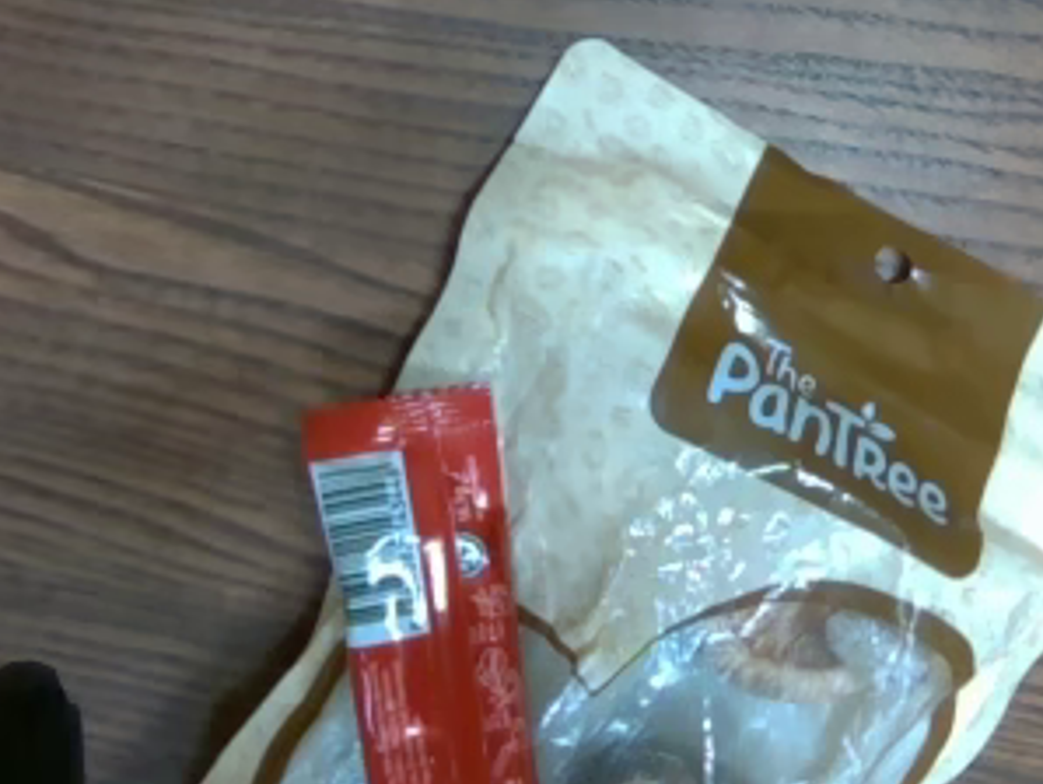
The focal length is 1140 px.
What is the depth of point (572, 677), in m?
0.205
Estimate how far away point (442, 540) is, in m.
0.198
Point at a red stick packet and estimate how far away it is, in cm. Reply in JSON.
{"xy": [404, 449], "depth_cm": 19.9}
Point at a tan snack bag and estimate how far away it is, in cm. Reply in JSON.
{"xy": [848, 460], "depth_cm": 20.7}
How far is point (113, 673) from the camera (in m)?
0.215
